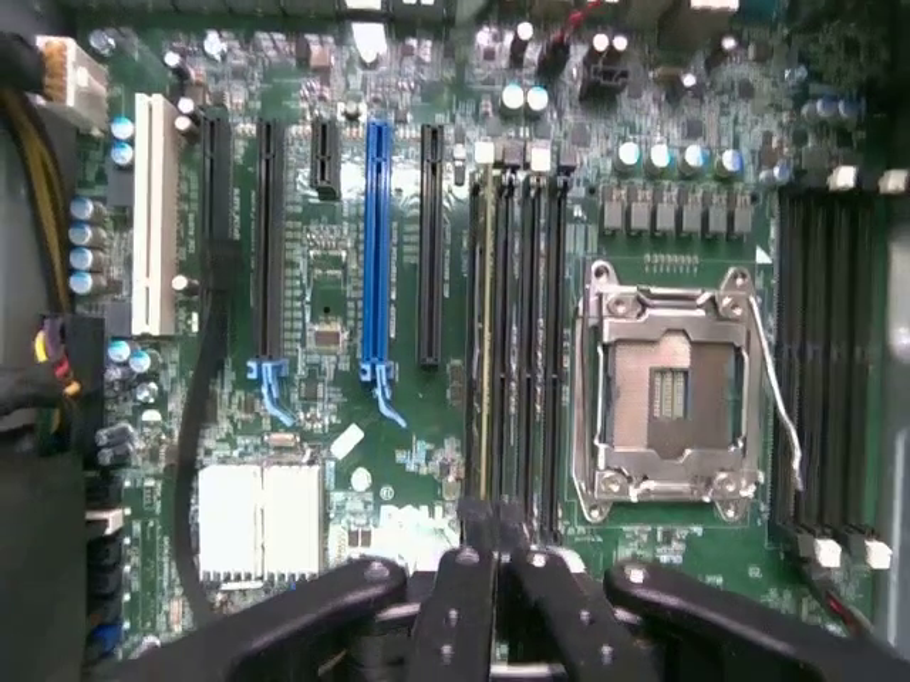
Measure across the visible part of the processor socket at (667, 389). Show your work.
Physical size: about 8.4 cm
Edge pixels: (666, 500), (669, 288)
Size in the image = sqrt((669 - 666)^2 + (500 - 288)^2) = 212 px
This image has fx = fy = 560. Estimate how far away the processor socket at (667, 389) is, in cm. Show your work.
Distance from the camera = focal length * physical size / size in the image = 560 * 8.4 / 212 = 22.2 cm
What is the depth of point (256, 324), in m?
0.212
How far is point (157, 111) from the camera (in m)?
0.199
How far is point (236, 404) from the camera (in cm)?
21.6
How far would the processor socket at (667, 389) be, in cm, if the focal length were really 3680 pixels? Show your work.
Distance from the camera = focal length * physical size / size in the image = 3680 * 8.4 / 212 = 145.8 cm
